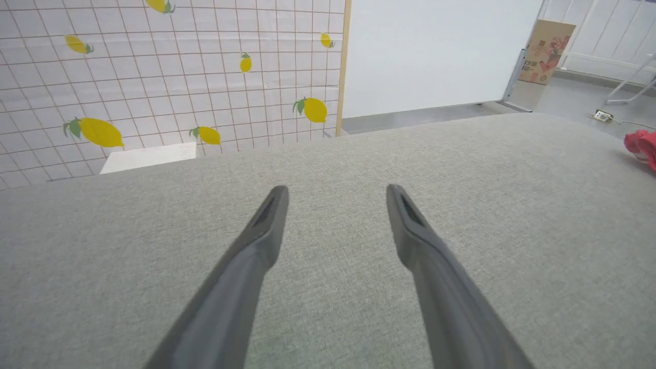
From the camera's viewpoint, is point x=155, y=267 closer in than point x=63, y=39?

Yes.

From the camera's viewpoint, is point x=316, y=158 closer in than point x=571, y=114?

Yes.

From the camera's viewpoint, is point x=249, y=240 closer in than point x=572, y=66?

Yes.

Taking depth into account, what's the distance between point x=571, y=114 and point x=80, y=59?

Approximately 2571 mm.

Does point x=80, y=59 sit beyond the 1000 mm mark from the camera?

No.

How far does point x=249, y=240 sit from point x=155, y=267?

Approximately 120 mm.

